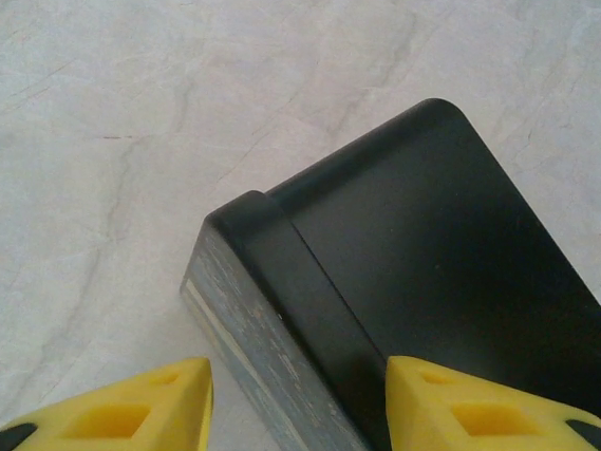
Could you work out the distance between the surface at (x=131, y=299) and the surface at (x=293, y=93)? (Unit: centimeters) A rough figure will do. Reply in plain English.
The 3D distance between the surface at (x=131, y=299) and the surface at (x=293, y=93) comes to 19 cm.
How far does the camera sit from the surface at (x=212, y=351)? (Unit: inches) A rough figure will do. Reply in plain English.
The surface at (x=212, y=351) has a depth from the camera of 10 in.
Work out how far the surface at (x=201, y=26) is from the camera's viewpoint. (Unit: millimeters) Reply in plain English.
The distance from the camera to the surface at (x=201, y=26) is 307 mm.
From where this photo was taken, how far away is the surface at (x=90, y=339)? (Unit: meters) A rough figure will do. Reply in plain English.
Seen from the camera, the surface at (x=90, y=339) lies at a depth of 0.24 m.
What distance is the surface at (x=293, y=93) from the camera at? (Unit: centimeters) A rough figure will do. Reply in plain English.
Measured from the camera, the surface at (x=293, y=93) is 32 cm away.
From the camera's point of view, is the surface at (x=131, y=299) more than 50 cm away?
no
